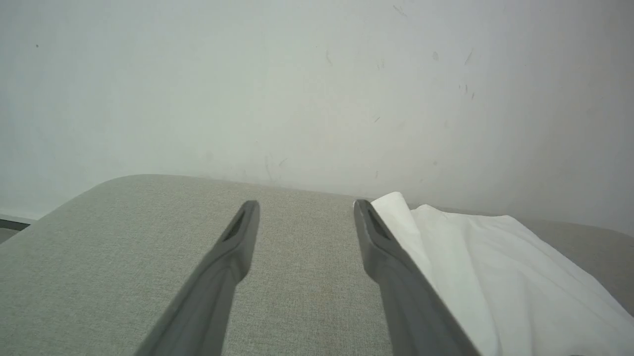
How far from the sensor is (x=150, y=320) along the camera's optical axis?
0.21 m

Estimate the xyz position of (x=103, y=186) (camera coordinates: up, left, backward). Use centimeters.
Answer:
(-2.8, 39.1, -43.7)

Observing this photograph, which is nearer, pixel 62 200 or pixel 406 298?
pixel 406 298

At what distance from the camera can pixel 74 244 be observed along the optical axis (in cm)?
28.2

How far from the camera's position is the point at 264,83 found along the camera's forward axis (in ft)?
1.64

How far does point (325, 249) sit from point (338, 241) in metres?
0.03

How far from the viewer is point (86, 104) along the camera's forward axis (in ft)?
1.79

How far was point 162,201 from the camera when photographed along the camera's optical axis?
1.253ft

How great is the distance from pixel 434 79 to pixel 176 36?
51.4cm

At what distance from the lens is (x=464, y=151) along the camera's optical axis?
0.53 metres

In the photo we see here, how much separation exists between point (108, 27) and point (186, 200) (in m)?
0.41

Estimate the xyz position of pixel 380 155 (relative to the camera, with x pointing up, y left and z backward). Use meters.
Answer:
(0.035, -0.146, -0.553)

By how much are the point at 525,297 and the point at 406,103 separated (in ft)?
1.22

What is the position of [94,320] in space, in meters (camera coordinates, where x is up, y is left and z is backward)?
(-0.132, 0.195, -0.204)

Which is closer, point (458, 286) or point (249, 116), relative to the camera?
point (458, 286)

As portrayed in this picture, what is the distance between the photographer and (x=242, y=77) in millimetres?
498

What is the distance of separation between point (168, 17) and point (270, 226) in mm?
451

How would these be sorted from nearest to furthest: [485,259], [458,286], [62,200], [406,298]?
[406,298] < [458,286] < [485,259] < [62,200]

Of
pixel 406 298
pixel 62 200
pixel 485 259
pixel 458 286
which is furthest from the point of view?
pixel 62 200

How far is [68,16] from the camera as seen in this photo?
0.46 meters

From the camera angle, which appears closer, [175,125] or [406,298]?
[406,298]

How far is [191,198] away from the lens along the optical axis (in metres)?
0.40

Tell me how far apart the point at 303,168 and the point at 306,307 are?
0.38m
